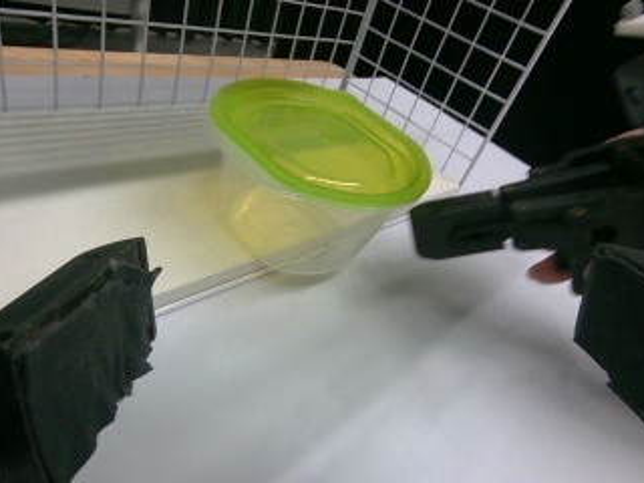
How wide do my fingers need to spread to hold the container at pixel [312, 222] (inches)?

3.8 inches.

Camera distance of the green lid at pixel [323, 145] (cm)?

22.0 centimeters.

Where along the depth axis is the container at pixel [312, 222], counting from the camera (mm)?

191 millimeters.

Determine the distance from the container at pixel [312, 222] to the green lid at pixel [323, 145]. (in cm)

4.9 centimeters.

